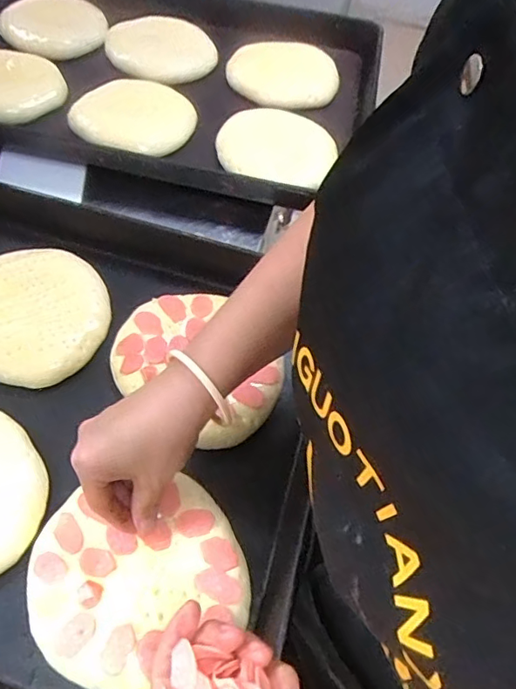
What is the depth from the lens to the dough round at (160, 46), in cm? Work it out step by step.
Edge pixels: (105, 37), (218, 61)
Real size parallel to the image plane ≈ 16.6 cm
Size in pixels = sqrt((218 - 105)^2 + (61 - 37)^2) = 116 px
Focal length ≈ 530 px
Depth = focal length * real size / size in pixels = 530 * 16.6 / 116 = 75.8 cm
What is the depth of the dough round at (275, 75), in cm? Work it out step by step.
Edge pixels: (225, 75), (339, 75)
Real size parallel to the image plane ≈ 16.3 cm
Size in pixels = 339 - 225 = 114 px
Depth = focal length * real size / size in pixels = 530 * 16.3 / 114 = 75.8 cm
